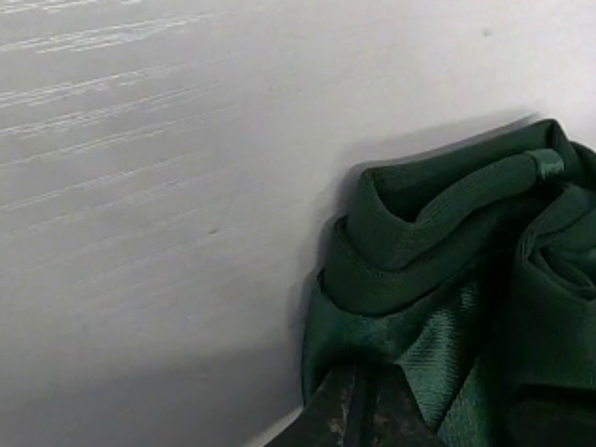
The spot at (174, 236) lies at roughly 12 centimetres from the camera.
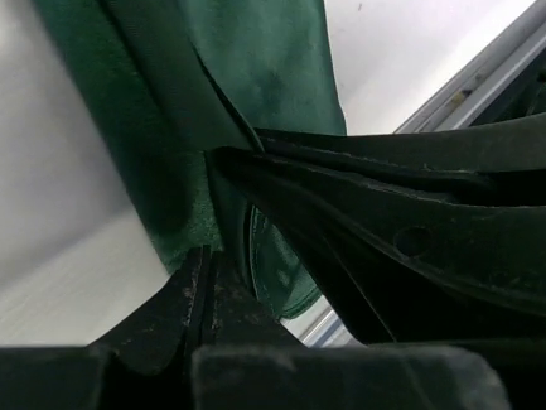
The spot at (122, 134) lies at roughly 14 centimetres from the camera.
